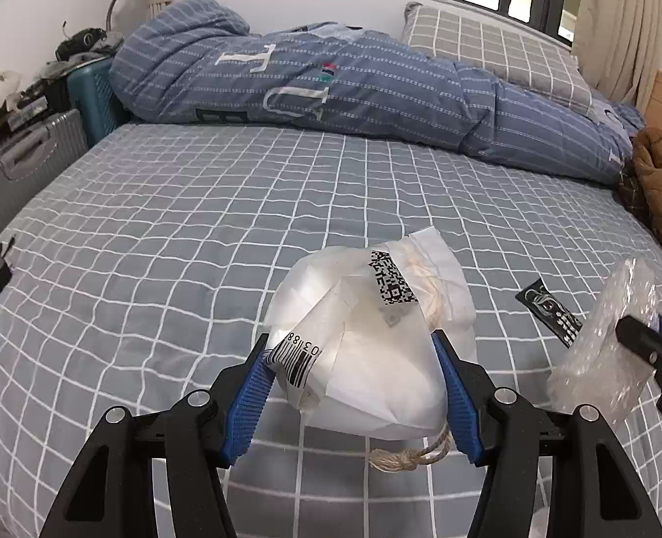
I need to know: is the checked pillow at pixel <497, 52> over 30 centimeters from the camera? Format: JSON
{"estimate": true}
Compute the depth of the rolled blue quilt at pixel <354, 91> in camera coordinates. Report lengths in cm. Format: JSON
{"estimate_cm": 57.7}
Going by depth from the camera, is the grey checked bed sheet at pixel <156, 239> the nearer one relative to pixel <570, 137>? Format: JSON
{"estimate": true}
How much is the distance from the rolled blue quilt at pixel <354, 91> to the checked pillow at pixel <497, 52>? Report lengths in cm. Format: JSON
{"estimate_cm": 51.2}
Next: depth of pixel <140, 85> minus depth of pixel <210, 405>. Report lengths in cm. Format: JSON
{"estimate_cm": 53.2}
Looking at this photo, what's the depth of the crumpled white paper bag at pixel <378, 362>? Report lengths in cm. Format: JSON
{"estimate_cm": 8.7}
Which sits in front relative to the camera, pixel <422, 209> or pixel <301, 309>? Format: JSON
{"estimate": "pixel <301, 309>"}
